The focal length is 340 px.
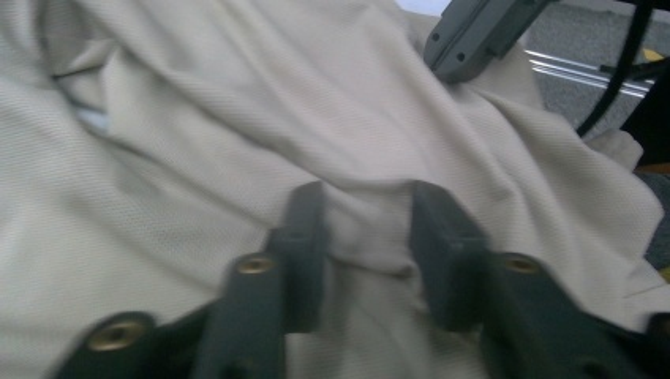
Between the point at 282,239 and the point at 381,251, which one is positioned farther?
the point at 381,251

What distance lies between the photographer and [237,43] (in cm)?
12.9

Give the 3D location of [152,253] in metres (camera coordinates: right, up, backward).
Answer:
(-0.050, -0.018, -0.093)

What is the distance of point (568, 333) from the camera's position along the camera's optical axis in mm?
51

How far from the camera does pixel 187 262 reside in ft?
0.306

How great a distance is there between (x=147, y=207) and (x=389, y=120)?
8.1cm

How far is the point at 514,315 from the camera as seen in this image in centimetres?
5.6

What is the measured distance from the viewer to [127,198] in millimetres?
97

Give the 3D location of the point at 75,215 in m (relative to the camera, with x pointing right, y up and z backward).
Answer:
(-0.072, -0.007, -0.095)

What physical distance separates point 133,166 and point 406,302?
9.3cm

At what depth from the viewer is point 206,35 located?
13.0cm

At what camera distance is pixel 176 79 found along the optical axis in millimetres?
110

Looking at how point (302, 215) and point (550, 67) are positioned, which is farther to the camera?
point (550, 67)

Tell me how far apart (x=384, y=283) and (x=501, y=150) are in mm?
60

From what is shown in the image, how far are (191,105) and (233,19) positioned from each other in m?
0.044

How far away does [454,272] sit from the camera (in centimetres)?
7.0

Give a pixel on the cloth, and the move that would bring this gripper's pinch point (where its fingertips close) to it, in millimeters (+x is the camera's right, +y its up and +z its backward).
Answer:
(237,119), offset (-41, 29, 5)

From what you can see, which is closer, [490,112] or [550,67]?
[490,112]
